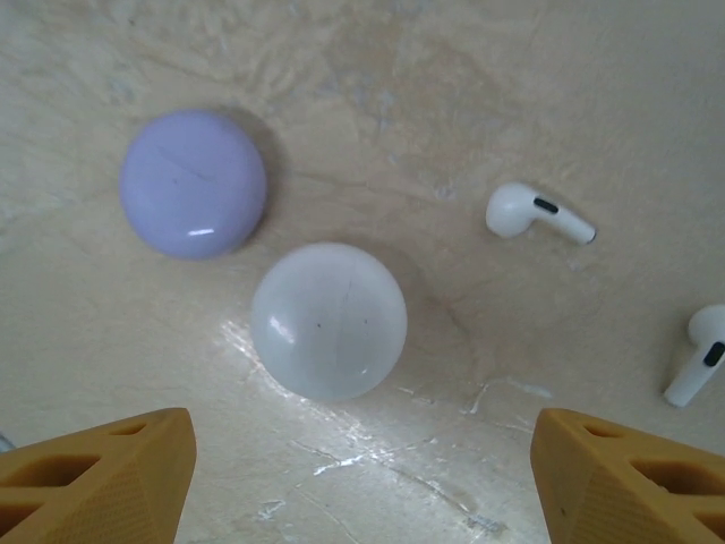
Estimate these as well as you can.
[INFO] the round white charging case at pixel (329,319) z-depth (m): 0.13
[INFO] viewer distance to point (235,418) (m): 0.16
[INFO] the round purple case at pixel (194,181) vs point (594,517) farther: round purple case at pixel (194,181)
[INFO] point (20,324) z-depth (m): 0.17
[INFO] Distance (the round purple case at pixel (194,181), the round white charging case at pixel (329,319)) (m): 0.06
